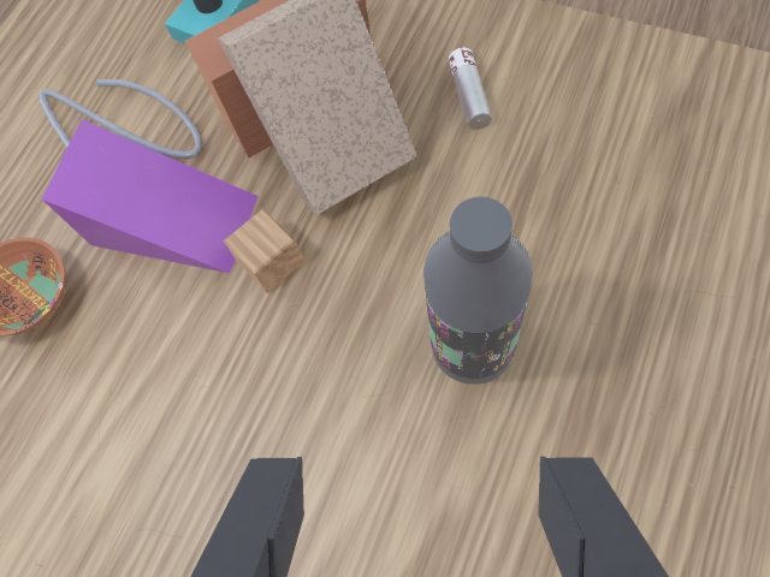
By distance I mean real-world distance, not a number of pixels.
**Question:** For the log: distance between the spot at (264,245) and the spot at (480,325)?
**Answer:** 19.5 cm

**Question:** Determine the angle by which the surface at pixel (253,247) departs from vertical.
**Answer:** 90°

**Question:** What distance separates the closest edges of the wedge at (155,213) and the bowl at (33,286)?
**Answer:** 2.0 cm

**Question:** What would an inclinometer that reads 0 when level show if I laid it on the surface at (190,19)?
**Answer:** 0°

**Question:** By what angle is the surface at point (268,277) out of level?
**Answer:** 90°

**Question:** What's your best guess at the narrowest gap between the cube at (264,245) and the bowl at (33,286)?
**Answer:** 12.4 cm

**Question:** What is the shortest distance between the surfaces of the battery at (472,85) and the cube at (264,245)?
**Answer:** 17.2 cm

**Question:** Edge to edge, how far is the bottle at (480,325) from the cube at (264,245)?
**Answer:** 11.4 cm

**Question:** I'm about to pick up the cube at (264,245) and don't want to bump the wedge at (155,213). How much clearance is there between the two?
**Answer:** 0.3 cm

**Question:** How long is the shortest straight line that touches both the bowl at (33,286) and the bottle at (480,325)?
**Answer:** 27.5 cm

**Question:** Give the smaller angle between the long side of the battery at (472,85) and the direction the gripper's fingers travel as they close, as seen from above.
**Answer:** 79°

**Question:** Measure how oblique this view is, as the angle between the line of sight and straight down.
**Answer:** 24°

